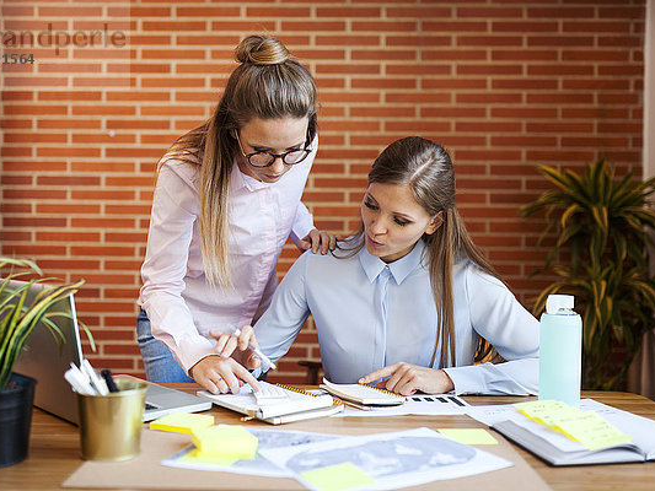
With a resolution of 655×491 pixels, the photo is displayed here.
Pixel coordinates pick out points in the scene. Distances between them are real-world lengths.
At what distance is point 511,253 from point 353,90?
1.12 meters

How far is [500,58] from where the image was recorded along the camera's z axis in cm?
310

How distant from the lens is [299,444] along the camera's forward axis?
1.08 m

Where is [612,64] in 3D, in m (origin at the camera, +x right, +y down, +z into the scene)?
(1.37, -0.87, 3.09)

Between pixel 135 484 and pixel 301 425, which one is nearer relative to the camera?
pixel 135 484

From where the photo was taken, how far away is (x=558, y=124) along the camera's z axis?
123 inches

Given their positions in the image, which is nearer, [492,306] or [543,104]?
[492,306]

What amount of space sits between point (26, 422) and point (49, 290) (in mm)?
214

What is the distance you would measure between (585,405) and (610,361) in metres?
1.91

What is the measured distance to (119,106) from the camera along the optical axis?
3.11 m

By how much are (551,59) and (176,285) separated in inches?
88.9

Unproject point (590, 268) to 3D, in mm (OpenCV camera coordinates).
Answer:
(1171, 101, 2859)

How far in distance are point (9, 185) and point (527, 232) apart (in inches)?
101

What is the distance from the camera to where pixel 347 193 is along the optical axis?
3.14 meters

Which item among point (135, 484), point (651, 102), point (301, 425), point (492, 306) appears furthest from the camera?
point (651, 102)

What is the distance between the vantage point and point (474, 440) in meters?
1.13

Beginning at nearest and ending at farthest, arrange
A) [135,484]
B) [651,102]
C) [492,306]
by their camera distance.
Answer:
1. [135,484]
2. [492,306]
3. [651,102]

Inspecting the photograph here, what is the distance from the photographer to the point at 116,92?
3.11 meters

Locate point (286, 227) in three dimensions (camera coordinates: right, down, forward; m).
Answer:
(-0.13, -0.06, 2.01)

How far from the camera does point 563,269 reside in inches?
115

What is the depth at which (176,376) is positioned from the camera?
6.48 feet

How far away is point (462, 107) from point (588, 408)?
6.59 feet
